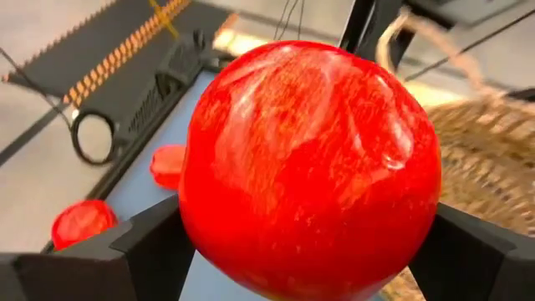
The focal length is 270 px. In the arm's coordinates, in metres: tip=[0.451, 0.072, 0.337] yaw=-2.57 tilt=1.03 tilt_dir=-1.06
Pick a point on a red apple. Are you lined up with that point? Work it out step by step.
Red apple: pixel (309, 168)
Going straight down, the gripper lands at: (294, 200)
Gap right in the picture: about -0.006 m, after correcting for the viewing angle (in raw pixels, the point is right of the landing spot)
Gap up in the picture: about -0.016 m, after correcting for the viewing angle (in raw pixels, the point is above the landing spot)
Picture right, in the arm's axes = (cos(yaw), sin(yaw)) = (cos(-2.57), sin(-2.57)) = (-0.841, -0.541)
Picture up, in the arm's axes = (-sin(yaw), cos(yaw)) = (0.541, -0.841)
Move = gap right * picture right + gap up * picture up = -0.006 * (-0.841, -0.541) + (-0.016) * (0.541, -0.841) = (-0.004, 0.017) m
Goal = tip + move = (0.451, 0.072) + (-0.004, 0.017) = (0.447, 0.089) m
Distance to move = sqrt((-0.004)^2 + 0.017^2) = 0.017 m
Lined up (within 0.02 m)? 0.017 < 0.02, so yes
